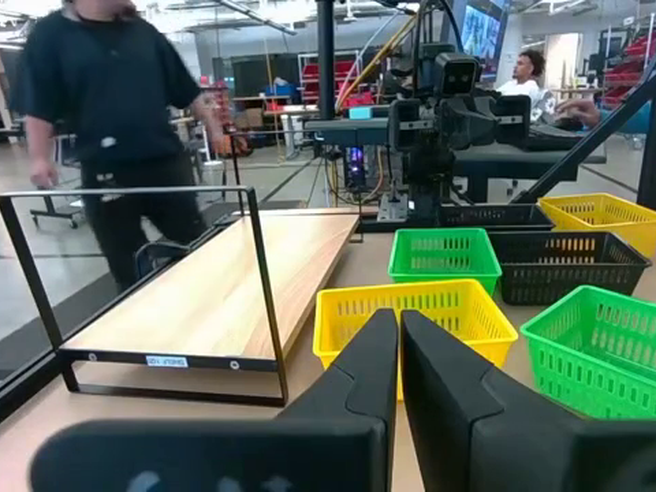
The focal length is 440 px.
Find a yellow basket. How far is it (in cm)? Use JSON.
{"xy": [595, 205], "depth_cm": 76.0}
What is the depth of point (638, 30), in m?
3.172
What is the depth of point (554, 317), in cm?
42.1
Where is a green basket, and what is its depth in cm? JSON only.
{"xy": [634, 360], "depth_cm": 43.0}
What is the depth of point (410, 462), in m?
0.314
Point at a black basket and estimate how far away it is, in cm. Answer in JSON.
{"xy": [498, 217], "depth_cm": 73.7}
